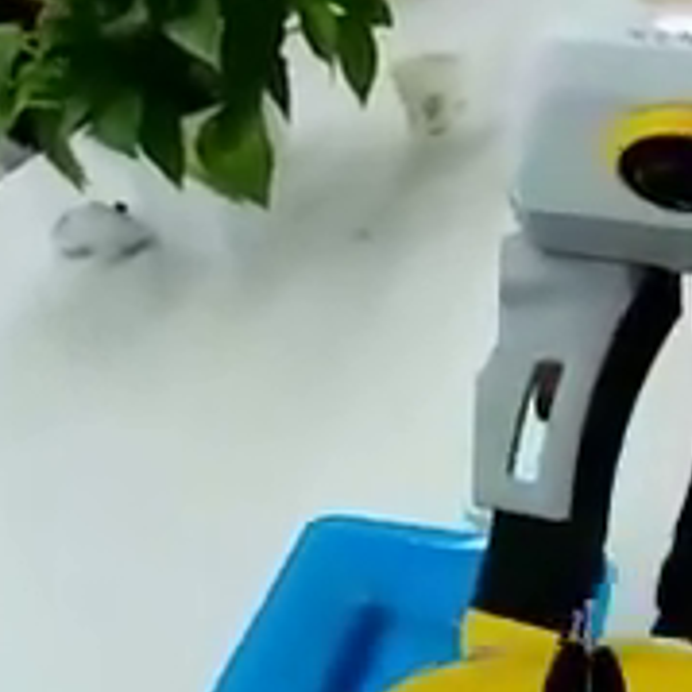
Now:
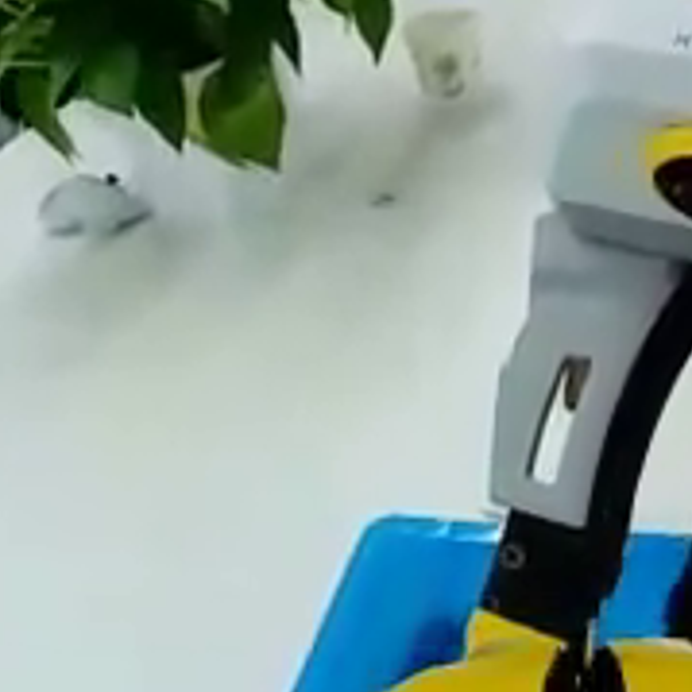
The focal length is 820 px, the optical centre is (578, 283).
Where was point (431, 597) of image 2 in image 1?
[368, 591]
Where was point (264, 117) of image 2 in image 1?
[255, 160]
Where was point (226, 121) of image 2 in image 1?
[222, 160]
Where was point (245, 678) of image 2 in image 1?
[211, 653]
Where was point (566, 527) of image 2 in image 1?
moved
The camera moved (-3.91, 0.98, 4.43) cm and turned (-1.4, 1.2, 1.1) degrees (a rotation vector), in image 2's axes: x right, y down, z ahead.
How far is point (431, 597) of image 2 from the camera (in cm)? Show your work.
Match in image 1: (368, 591)
Lens distortion: too large to triangulate
Estimated depth ≈ 26.5 cm
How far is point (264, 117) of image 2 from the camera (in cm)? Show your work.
Match in image 1: (255, 160)
Lens distortion: too large to triangulate
Estimated depth ≈ 47.8 cm
